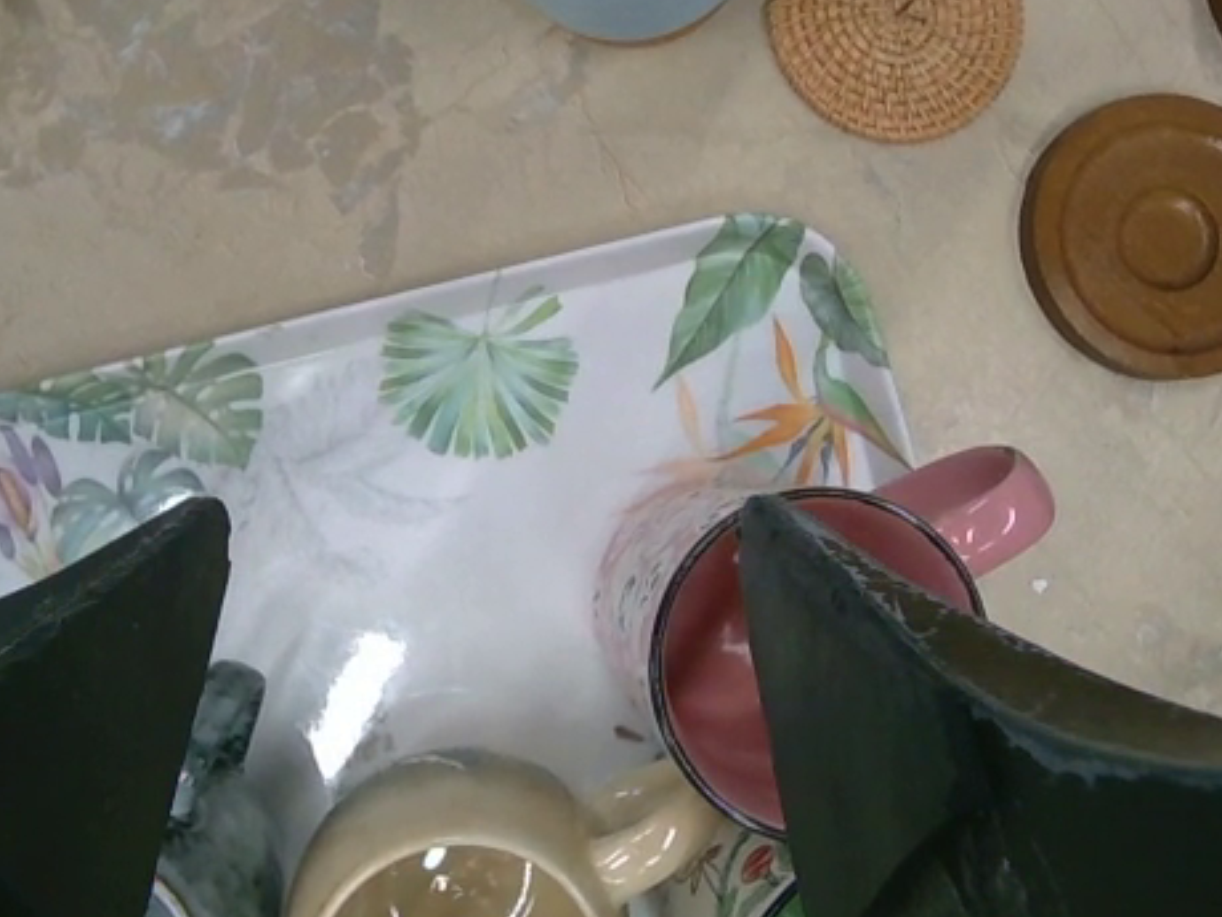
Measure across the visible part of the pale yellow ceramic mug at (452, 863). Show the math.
True size: about 10.9 cm
Edge pixels: (301, 863), (689, 863)
Size in pixels = 689 - 301 = 388 px
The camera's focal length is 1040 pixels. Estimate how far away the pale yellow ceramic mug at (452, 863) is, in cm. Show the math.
Distance = focal length * true size / size in pixels = 1040 * 10.9 / 388 = 29.2 cm
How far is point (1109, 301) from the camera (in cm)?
38.5
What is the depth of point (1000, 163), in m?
0.397
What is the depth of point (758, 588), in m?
0.135
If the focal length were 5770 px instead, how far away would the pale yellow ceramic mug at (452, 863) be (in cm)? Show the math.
Distance = focal length * true size / size in pixels = 5770 * 10.9 / 388 = 162.1 cm
